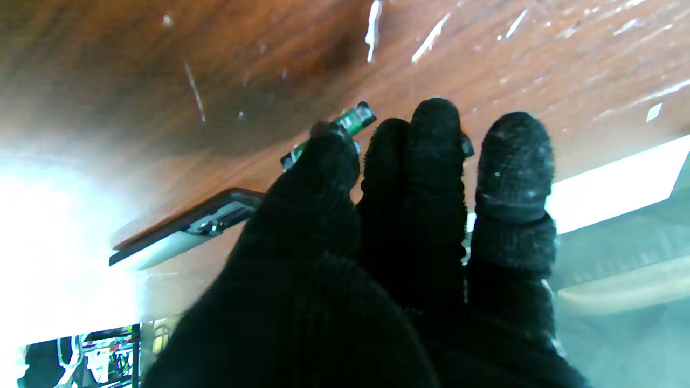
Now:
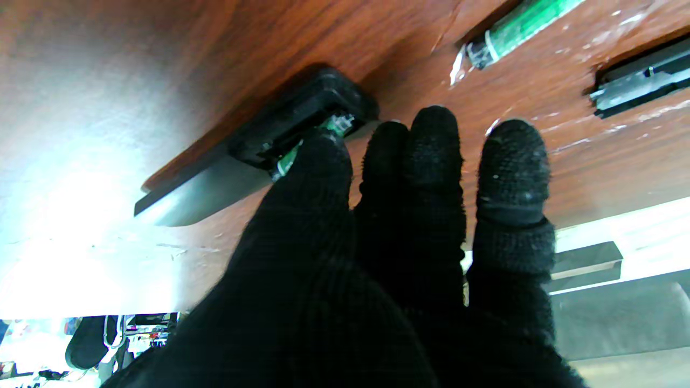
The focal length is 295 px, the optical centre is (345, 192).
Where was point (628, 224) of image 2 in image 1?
hidden
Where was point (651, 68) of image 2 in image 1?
hidden
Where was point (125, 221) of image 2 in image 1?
[101, 271]
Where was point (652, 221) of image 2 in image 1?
hidden
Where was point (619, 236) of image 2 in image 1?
hidden
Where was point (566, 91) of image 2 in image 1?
hidden
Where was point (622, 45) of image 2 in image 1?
hidden
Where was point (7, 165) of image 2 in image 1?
[23, 257]
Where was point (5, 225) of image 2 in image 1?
[7, 287]
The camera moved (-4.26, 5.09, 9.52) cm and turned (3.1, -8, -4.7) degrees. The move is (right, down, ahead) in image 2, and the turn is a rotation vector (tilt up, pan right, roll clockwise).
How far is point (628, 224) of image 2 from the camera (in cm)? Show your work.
In image 1: hidden, so can't triangulate
Depth ≈ 38.6 cm
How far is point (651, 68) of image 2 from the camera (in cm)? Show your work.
In image 1: hidden, so can't triangulate
Depth ≈ 12.3 cm
